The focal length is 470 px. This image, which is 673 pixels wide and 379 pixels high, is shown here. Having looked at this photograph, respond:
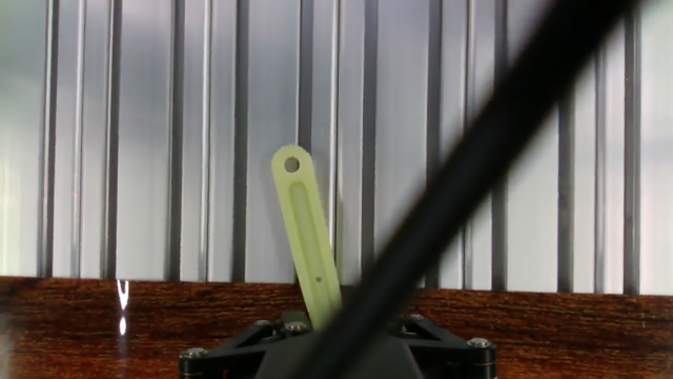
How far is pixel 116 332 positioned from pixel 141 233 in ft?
0.20

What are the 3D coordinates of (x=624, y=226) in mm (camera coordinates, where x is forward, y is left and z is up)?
(289, -172, -18)

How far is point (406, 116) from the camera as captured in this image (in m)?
0.29

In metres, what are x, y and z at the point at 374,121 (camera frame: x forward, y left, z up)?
(0.293, -0.021, 0.046)

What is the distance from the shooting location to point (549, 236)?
0.29 meters

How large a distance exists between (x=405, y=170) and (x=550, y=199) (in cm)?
9.0

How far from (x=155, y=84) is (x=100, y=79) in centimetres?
3.4

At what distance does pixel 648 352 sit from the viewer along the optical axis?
0.28 metres

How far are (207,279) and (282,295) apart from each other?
4.7 centimetres

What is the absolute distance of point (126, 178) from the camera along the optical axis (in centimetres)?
29.5

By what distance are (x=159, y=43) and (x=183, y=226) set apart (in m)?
0.12

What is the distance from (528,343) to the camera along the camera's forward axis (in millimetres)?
287

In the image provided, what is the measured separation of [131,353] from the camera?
291 mm

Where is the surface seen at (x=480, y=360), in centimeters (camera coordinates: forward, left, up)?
(13.2, -3.9, -4.6)

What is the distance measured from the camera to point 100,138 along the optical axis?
29.6 centimetres

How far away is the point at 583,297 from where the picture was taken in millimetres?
287

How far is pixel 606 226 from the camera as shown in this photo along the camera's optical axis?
289mm

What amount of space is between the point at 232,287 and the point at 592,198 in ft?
0.74
